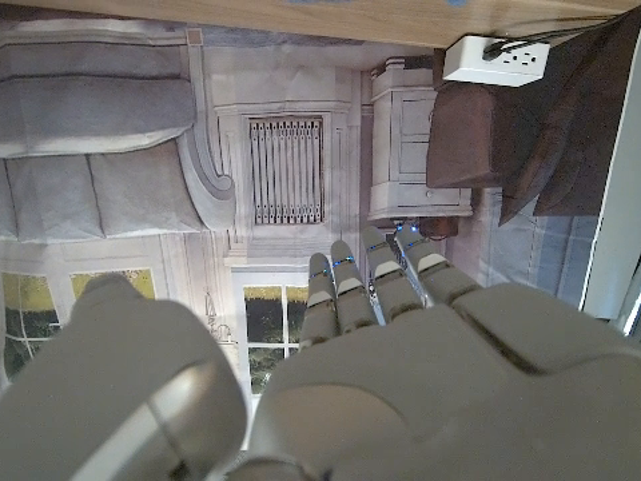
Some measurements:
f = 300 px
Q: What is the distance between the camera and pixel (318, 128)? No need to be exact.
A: 0.57 meters.
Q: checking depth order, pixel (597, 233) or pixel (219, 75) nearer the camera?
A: Pixel (219, 75).
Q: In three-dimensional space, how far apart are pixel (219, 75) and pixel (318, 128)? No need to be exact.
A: 0.20 meters.
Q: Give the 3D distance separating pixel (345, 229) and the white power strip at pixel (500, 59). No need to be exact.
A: 0.36 meters.
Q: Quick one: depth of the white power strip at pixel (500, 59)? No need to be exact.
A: 0.50 meters.
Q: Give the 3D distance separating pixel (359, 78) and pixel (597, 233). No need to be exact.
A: 0.58 meters.
